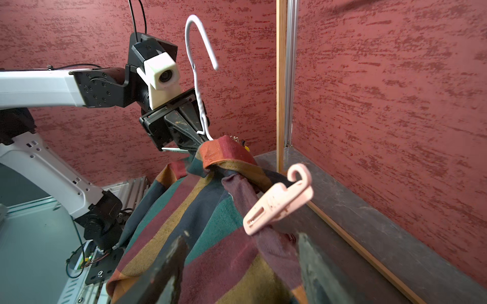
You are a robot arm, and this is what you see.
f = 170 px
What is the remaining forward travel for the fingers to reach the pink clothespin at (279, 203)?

About 0.017 m

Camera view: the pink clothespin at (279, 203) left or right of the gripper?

Right

